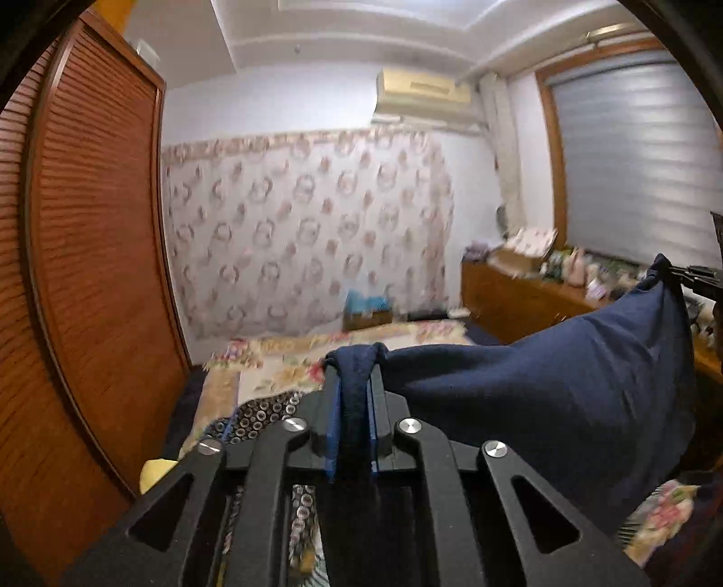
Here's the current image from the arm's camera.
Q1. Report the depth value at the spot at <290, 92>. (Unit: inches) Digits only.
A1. 63

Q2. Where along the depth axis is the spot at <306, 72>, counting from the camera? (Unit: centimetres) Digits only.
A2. 156

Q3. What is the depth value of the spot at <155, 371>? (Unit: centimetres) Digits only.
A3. 79

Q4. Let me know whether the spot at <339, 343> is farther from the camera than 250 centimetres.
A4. No.

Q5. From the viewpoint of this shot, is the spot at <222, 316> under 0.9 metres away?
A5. No.

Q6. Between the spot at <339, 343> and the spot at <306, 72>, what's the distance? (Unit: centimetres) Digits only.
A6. 200

